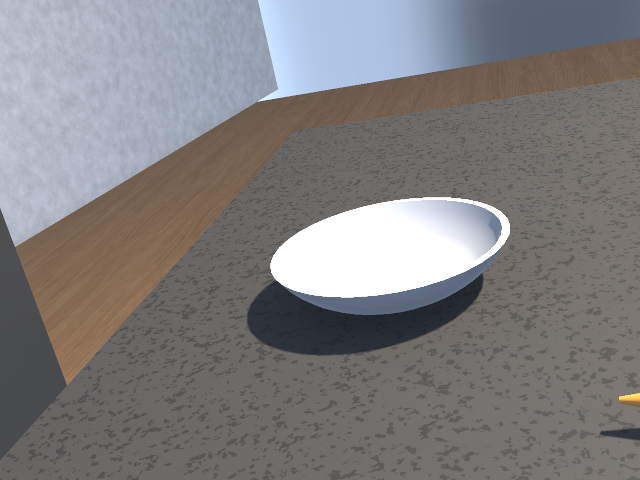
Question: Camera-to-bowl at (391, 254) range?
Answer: 33.3 cm

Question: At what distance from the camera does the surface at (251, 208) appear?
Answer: 44.8 cm

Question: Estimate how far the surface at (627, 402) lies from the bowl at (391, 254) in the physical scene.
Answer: 14.6 cm

